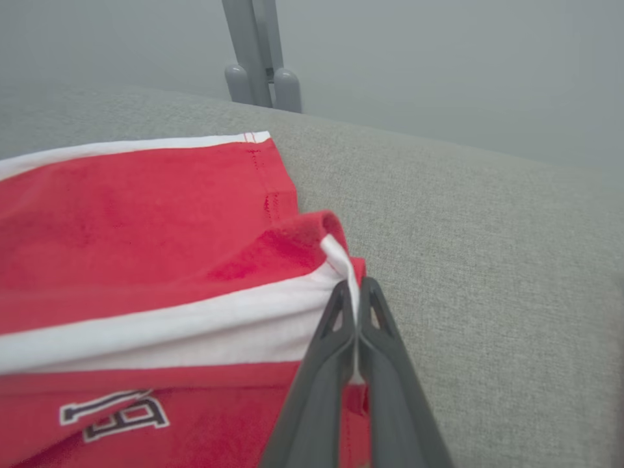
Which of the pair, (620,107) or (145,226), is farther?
(620,107)

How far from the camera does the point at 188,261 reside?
6.28 inches

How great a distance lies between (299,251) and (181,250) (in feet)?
0.20

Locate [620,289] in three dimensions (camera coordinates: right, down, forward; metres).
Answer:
(0.160, 0.028, 0.143)

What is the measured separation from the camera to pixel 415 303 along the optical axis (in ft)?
0.49

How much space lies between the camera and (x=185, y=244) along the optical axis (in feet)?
0.55

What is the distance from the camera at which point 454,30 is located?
391 millimetres

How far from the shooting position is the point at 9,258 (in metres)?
0.16

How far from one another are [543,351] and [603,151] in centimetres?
47.4

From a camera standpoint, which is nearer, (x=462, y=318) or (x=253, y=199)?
(x=462, y=318)

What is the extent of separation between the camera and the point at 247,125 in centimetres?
25.2

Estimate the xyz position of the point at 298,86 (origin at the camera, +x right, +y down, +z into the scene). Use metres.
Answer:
(-0.019, -0.234, 0.536)

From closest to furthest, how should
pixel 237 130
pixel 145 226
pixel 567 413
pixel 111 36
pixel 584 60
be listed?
1. pixel 567 413
2. pixel 145 226
3. pixel 237 130
4. pixel 584 60
5. pixel 111 36

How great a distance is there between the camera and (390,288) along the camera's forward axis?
0.504 ft

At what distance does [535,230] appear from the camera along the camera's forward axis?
17.0 centimetres

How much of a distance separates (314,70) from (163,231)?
42.3 cm

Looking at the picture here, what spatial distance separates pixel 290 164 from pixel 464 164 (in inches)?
4.59

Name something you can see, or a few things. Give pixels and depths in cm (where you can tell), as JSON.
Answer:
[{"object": "grey post", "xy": [255, 52], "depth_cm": 50.0}, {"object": "small white-outlined logo", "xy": [111, 413]}]
